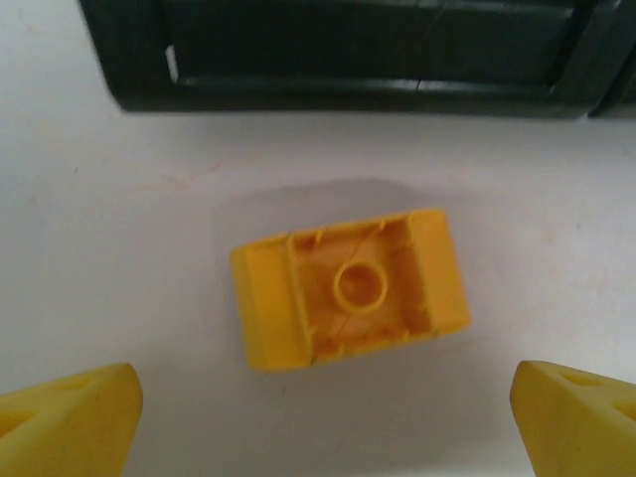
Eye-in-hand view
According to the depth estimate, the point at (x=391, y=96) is 3.6 inches from the camera.
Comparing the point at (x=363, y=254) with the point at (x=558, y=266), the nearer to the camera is the point at (x=363, y=254).
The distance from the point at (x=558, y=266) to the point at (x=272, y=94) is 4.1 inches.
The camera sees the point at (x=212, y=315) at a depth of 4.4 inches.
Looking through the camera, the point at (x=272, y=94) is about 3.5 inches away.
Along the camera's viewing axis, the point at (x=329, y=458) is 4.3 inches out.
